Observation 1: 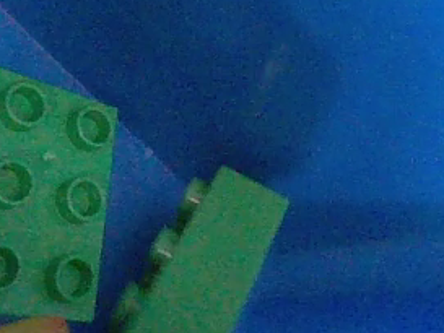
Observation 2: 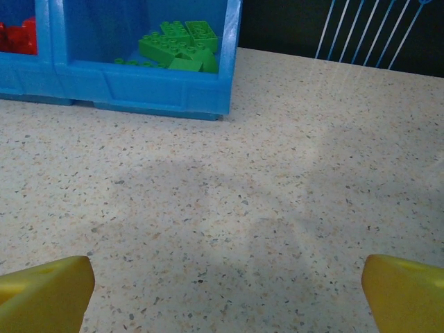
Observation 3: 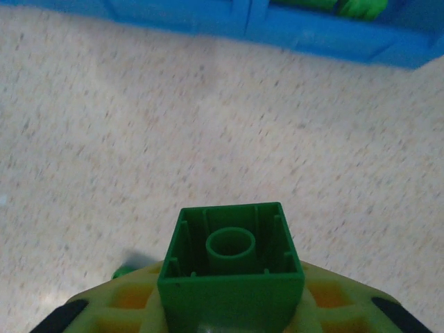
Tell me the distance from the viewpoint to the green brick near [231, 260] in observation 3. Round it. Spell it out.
eight centimetres

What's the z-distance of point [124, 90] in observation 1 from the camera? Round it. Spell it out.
sixteen centimetres

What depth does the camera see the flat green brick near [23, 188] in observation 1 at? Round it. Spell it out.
thirteen centimetres

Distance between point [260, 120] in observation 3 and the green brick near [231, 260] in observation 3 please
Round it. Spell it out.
nineteen centimetres

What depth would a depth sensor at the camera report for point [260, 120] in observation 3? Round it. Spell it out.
twenty-five centimetres

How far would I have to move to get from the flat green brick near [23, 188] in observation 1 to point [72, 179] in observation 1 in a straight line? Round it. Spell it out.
one centimetre

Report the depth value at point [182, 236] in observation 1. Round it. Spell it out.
fifteen centimetres

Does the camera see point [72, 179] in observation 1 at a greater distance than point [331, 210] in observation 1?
no

